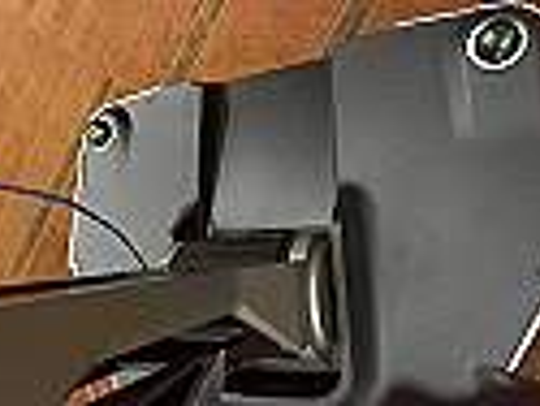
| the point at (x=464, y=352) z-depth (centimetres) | 36 |
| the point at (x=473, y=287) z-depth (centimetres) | 36 |
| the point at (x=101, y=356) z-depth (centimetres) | 18 |
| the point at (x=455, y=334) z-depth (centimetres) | 36 |
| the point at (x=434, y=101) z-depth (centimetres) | 40 |
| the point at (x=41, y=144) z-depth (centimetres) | 105 |
